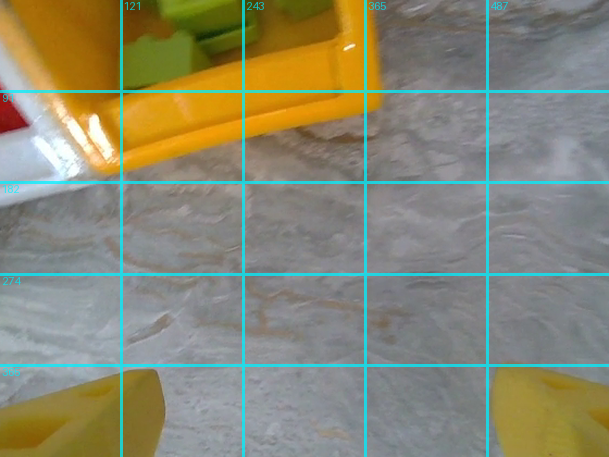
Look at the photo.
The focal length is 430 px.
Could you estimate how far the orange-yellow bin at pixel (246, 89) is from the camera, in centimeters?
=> 15 cm.
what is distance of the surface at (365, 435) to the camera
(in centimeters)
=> 17 cm.
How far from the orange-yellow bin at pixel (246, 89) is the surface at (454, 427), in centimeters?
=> 15 cm.
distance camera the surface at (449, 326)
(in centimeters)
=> 17 cm.
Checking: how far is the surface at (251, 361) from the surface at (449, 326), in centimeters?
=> 8 cm.
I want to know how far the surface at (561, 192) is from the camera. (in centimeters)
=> 16 cm.
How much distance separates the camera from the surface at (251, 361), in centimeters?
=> 18 cm.
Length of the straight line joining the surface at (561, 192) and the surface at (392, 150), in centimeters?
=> 7 cm.
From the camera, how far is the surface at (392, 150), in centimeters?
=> 18 cm.
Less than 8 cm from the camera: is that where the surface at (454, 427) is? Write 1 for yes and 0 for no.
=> 0
